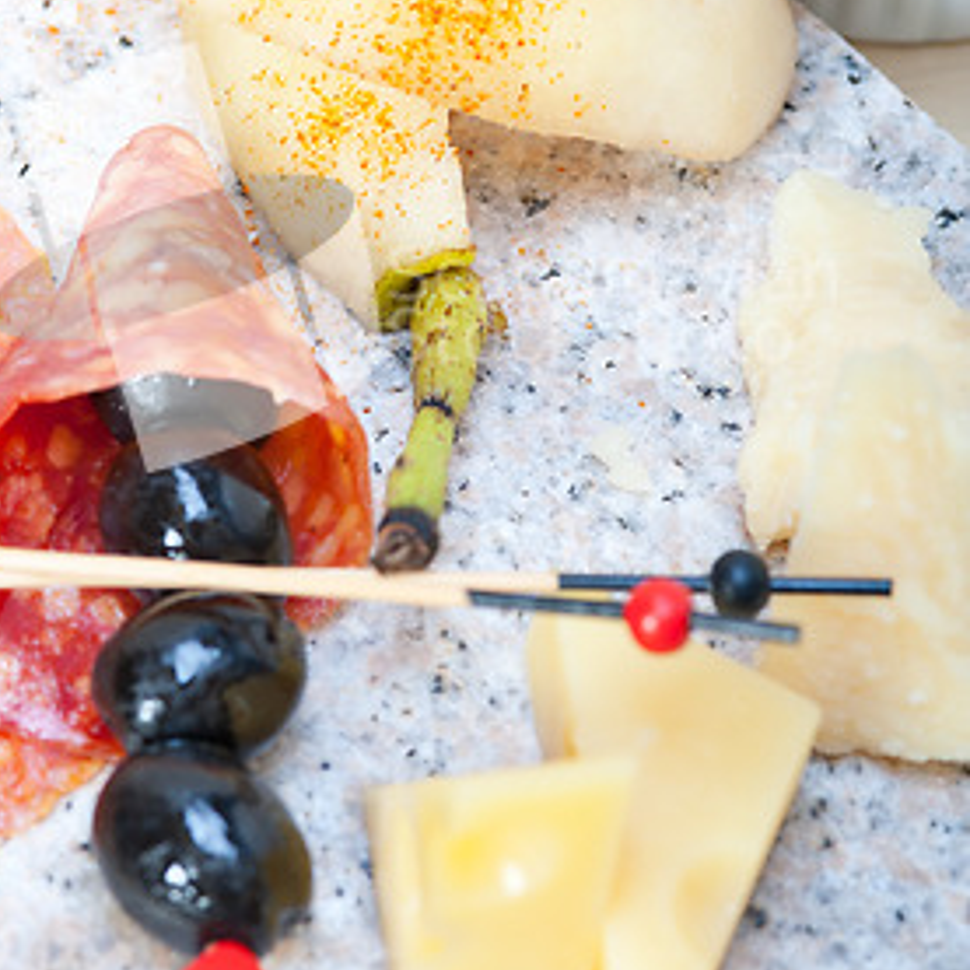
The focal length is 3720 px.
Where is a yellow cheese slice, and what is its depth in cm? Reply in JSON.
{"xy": [495, 901], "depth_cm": 35.7}
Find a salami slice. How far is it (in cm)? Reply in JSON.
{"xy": [92, 344], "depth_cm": 39.8}
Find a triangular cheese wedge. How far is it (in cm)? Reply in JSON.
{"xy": [670, 824], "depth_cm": 36.6}
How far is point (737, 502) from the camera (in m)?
0.412
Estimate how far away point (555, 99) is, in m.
0.428
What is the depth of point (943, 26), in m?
0.478
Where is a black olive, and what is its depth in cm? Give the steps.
Position in the image: (201, 852)
Edges: (106, 786), (295, 919)
Size in pixels = √((295 − 106)² + (919 − 786)²) = 231 px
True size ≈ 2.3 cm
Depth = focal length × true size / size in pixels = 3720 × 2.3 / 231 = 37.0 cm
